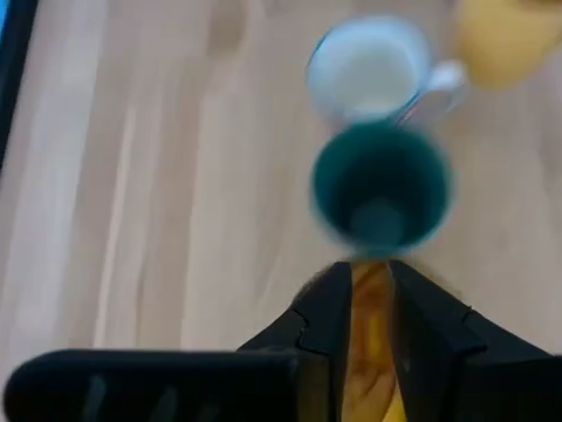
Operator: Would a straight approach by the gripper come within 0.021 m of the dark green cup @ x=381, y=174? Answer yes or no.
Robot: no
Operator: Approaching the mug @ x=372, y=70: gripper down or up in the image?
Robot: up
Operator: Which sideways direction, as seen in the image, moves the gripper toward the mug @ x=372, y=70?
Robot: right
